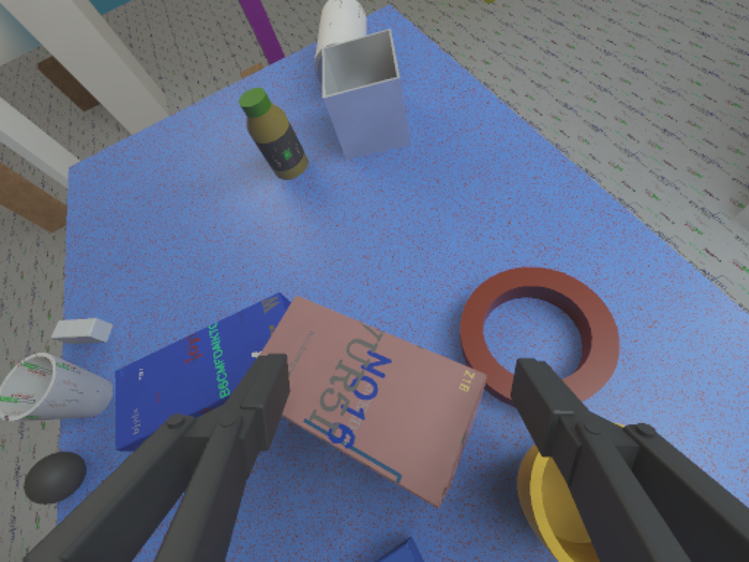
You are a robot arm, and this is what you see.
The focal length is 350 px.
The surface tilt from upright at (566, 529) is 89 degrees.
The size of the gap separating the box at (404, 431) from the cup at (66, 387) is 9 in.
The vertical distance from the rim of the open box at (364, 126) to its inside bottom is 3 in.
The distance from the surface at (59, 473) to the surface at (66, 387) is 3 in.
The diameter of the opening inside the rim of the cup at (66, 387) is 2 in.
